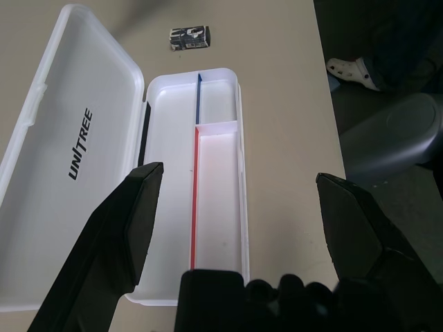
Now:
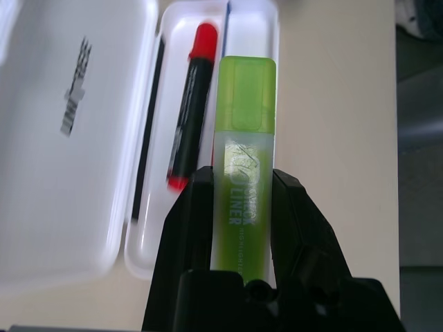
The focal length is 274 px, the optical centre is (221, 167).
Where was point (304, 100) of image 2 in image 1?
[265, 143]
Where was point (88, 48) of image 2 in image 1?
[90, 114]
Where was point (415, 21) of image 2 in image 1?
[369, 77]
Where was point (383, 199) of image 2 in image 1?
hidden
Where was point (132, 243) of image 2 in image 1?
hidden
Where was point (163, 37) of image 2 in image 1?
[149, 102]
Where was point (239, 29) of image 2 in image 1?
[209, 93]
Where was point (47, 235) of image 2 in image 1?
[54, 263]
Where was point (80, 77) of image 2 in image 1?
[84, 136]
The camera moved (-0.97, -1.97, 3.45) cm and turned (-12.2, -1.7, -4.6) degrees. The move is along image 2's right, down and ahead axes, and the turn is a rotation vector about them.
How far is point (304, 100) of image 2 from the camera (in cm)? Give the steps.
Same point in image 1: (265, 143)
Lens distortion: small
With the camera's turn undone = (265, 143) rotated by (12.2, 1.7, 4.6) degrees = (280, 86)
Shift in x = 280 - 304 = -24 px
Pixels from centre = 280 - 221 = 59 px
Depth = (focal length × move right - pixels from centre × move ahead) / shift = (274 × (-0.97) - 59 × 3.45) / (-24) = (-265.78 - 203.55) / (-24) = -469.33 / (-24) = 19.6 cm
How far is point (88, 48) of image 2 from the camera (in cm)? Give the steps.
Same point in image 1: (90, 114)
Lens distortion: small
With the camera's turn undone = (90, 114) rotated by (12.2, 1.7, 4.6) degrees = (98, 40)
Shift in x = 98 - 88 = 10 px
Pixels from centre = 98 - 221 = -123 px
Depth = (focal length × move right - pixels from centre × move ahead) / shift = (274 × (-0.97) - (-123) × 3.45) / 10 = (-265.78 - (-424.35)) / 10 = 158.57 / 10 = 15.9 cm
